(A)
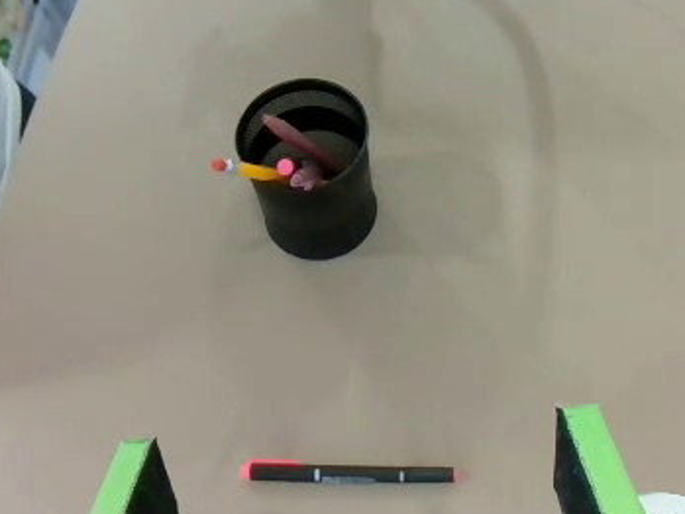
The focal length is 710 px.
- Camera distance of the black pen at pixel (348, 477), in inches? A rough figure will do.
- Roughly 17 inches.
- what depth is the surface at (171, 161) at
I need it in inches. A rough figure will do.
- Roughly 22 inches.
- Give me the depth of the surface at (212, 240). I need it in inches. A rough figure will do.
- Roughly 20 inches.
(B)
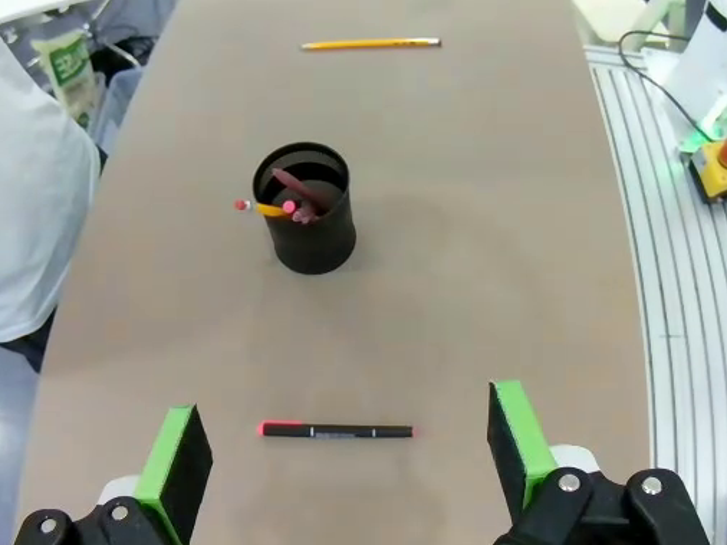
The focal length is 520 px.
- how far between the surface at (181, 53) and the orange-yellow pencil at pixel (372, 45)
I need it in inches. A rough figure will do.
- Roughly 10 inches.
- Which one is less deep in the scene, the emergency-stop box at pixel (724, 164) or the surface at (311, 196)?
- The surface at (311, 196).
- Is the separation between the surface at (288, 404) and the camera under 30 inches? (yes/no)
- Yes.
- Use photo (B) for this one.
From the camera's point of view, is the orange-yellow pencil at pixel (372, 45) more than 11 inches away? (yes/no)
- Yes.
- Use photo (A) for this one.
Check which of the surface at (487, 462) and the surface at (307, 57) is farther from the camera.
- The surface at (307, 57).
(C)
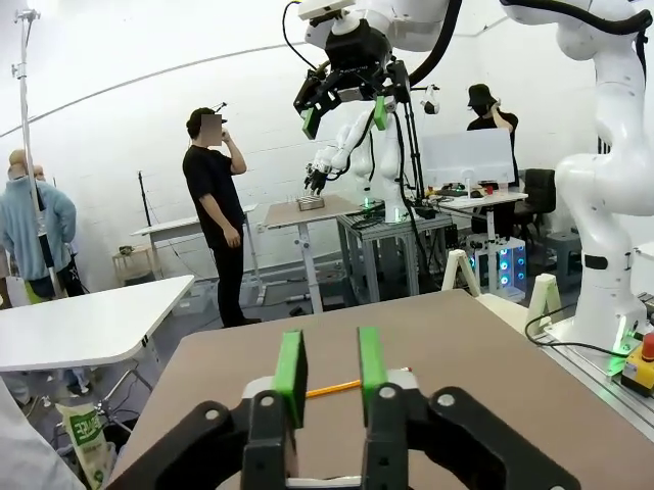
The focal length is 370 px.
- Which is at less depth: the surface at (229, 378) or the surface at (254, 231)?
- The surface at (229, 378).
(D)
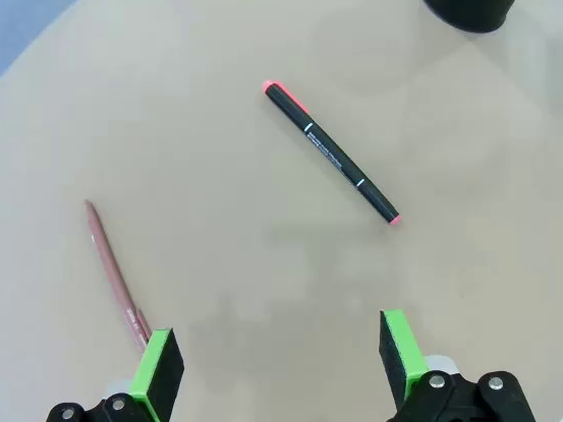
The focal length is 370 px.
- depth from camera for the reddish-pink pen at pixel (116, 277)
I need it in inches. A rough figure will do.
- Roughly 10 inches.
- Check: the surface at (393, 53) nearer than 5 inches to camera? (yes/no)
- No.
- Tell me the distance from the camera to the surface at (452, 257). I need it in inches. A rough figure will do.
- Roughly 9 inches.
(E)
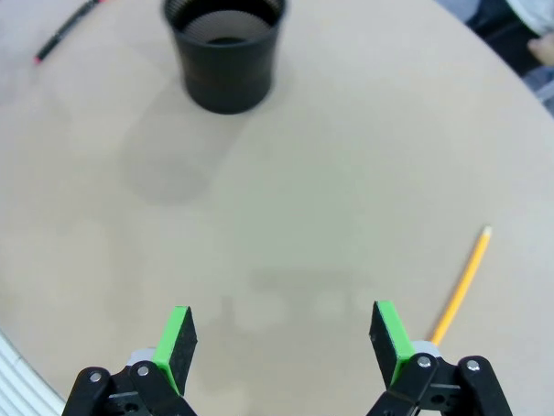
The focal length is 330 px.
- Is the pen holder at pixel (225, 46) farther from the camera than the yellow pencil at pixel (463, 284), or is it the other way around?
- The yellow pencil.
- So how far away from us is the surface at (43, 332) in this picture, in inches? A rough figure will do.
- Roughly 9 inches.
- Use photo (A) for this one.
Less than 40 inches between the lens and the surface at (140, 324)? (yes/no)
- Yes.
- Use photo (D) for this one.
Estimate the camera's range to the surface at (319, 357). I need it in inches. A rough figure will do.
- Roughly 9 inches.
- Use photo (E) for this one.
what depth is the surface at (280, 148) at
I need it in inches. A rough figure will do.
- Roughly 11 inches.
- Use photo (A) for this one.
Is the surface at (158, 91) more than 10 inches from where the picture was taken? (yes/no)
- Yes.
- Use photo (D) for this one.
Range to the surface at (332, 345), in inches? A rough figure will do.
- Roughly 9 inches.
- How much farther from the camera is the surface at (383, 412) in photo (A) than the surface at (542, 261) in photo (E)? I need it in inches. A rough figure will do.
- 6 inches.
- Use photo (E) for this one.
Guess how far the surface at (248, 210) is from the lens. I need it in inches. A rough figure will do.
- Roughly 10 inches.
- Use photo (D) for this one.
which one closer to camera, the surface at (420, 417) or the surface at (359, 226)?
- The surface at (420, 417).
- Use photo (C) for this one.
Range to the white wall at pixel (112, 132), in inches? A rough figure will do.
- Roughly 143 inches.
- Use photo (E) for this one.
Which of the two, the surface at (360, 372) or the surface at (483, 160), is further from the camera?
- The surface at (483, 160).
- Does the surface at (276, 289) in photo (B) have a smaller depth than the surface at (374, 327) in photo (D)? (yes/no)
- No.
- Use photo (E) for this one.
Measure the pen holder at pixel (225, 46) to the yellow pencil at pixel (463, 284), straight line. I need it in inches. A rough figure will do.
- Roughly 11 inches.
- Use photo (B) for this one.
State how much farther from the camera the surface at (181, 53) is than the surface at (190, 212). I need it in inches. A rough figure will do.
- Roughly 4 inches.
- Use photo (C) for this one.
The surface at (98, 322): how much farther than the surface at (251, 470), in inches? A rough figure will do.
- Roughly 31 inches.
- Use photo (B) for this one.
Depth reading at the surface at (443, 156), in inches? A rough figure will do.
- Roughly 22 inches.
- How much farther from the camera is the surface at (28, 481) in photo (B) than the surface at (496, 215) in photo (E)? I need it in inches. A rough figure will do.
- 5 inches.
